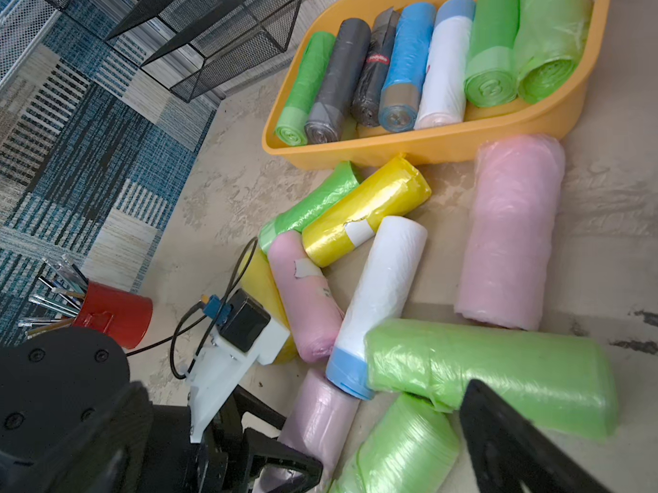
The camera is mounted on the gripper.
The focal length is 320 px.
Is the storage box @ [421, 148] to the right of the fingers? Write 1 for yes and 0 for no.
Answer: 1
Quick one: left or right to line the gripper up with the dark roll @ [376, 60]?
Answer: right
in the photo, does the dark roll @ [376, 60] have to go down or up to get to the storage box @ [421, 148]?
Answer: down
Advancing 53 cm: do the gripper fingertips pass the storage box @ [421, 148]? Write 1 for yes and 0 for no.
Answer: 1
